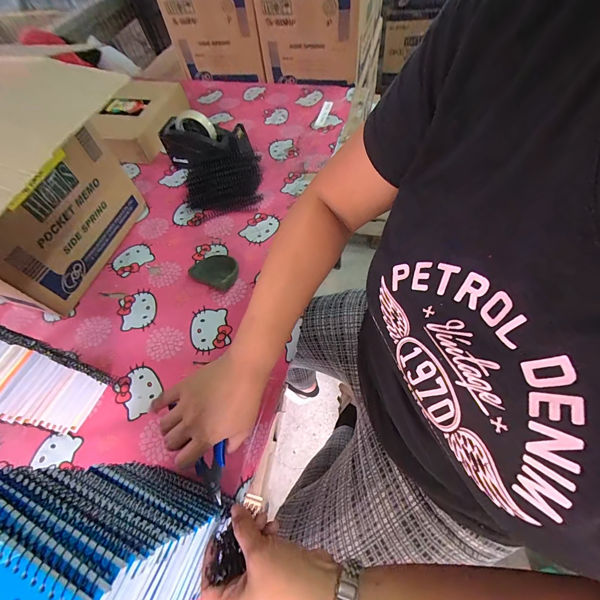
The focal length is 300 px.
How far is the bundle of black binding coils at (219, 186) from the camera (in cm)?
67.1
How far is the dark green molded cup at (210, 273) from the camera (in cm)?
57.4
